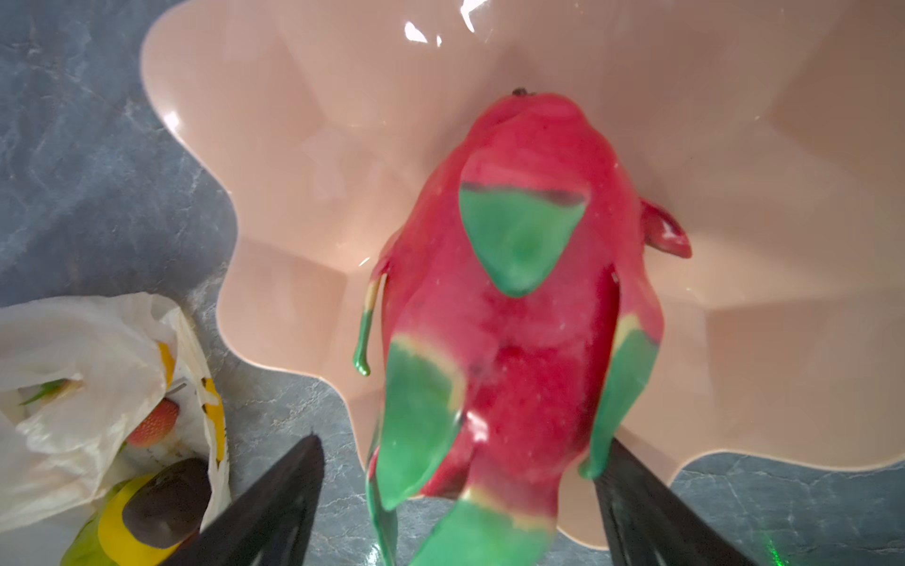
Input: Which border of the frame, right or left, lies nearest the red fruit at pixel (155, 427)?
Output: left
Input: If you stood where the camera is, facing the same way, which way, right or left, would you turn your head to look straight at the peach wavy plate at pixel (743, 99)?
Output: right
